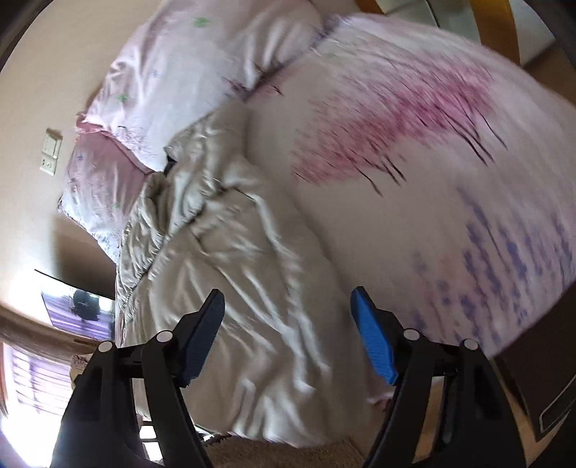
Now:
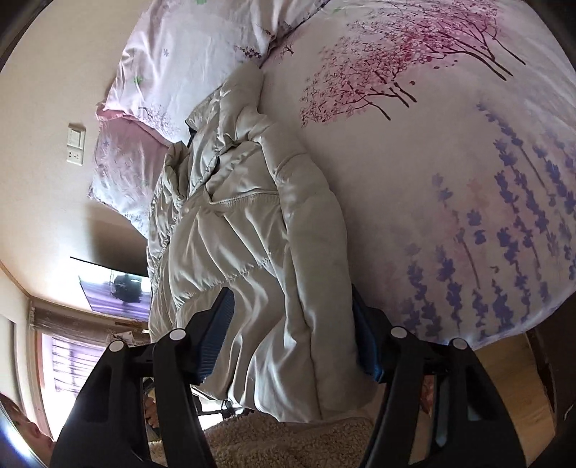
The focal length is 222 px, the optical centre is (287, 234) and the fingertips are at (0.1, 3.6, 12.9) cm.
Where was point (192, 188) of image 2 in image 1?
[174, 226]
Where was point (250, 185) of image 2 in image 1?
[249, 245]
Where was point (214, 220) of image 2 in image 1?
[210, 273]
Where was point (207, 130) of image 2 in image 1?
[193, 170]
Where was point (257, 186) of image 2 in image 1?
[257, 248]
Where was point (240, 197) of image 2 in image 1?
[238, 255]
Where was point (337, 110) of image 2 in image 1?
[329, 173]
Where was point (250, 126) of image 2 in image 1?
[240, 175]
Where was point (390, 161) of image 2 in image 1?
[376, 236]
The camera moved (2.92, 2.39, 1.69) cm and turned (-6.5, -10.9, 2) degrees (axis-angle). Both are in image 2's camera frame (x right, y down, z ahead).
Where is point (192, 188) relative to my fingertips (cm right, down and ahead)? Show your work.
In image 1: (174, 226)
Lens distortion: too large to triangulate
Depth ≈ 27.5 cm
Right of the camera ≈ -12.8 cm
Down from the camera ≈ -6.2 cm
Offset = (right, down, depth) - fingertips = (-12.8, -6.2, 27.5) - (0.1, 3.6, 12.9) = (-12.9, -9.8, 14.6) cm
Would the fingertips close on that exact spot? no
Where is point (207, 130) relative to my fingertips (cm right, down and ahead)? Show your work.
In image 1: (193, 170)
Lens distortion: large, but it mostly cancels out here
Without the rotation = (193, 170) rotated by (6.5, 10.9, -2) degrees = (235, 149)
Shift in x = 235 - 207 = 28 px
Pixels from centre = 235 - 287 = -52 px
Depth = (focal length * move right - pixels from centre * move ahead) / shift = (222 * 2.92 - (-52) * 1.69) / 28 = (648.24 - (-87.88)) / 28 = 736.12 / 28 = 26.3 cm
Right of the camera ≈ -10.9 cm
Down from the camera ≈ -14.1 cm
Offset = (right, down, depth) - fingertips = (-10.9, -14.1, 26.3) - (0.1, 3.6, 12.9) = (-11.0, -17.7, 13.4) cm
Would the fingertips close on that exact spot? no
